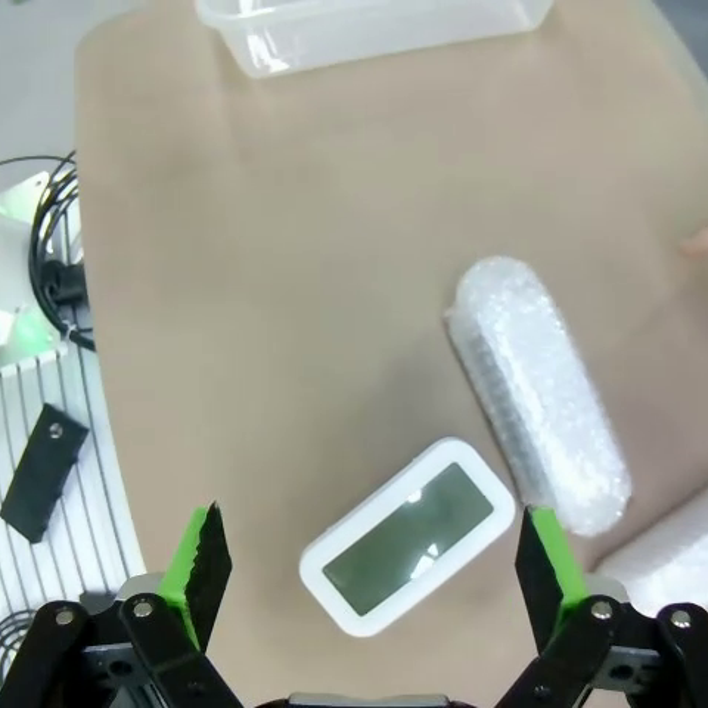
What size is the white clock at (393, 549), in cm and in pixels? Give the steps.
Actual span ~ 13.4 cm
Edge pixels: (323, 607), (490, 471)
Span in the image = sqrt((490 - 323)**2 + (607 - 471)**2) = 215 px
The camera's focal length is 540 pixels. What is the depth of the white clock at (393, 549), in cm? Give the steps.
Depth = focal length * actual span / span in the image = 540 * 13.4 / 215 = 33.7 cm
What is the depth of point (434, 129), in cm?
41.2
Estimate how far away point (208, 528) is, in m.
0.135
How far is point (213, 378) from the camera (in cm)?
38.7
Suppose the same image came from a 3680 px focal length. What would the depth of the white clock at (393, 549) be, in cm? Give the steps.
Depth = focal length * actual span / span in the image = 3680 * 13.4 / 215 = 229.4 cm
